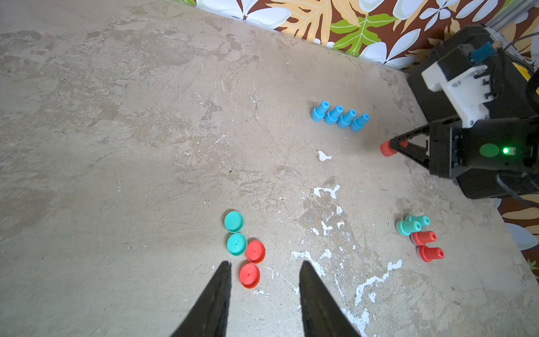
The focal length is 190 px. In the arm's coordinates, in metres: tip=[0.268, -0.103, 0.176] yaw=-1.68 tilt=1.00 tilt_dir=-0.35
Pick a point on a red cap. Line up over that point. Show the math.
Red cap: at (255, 253)
Where the gripper would land: (220, 272)
Offset right in the image ~ 0.044 m
Offset up in the image ~ 0.022 m
Image right, in the arm's axes = (cos(yaw), sin(yaw)) = (cos(-1.68), sin(-1.68)) = (-0.109, -0.994)
Image up, in the arm's axes = (-sin(yaw), cos(yaw)) = (0.994, -0.109)
Move = offset right * image right + offset up * image up = 0.044 * (-0.109, -0.994) + 0.022 * (0.994, -0.109) = (0.017, -0.046) m
New position = tip + move = (0.268, -0.103) + (0.017, -0.046) = (0.285, -0.149) m
Length of the move = sqrt(0.017**2 + (-0.046)**2) = 0.049 m
Lined up before moving (within 0.02 m)? 0.049 >= 0.02, so no
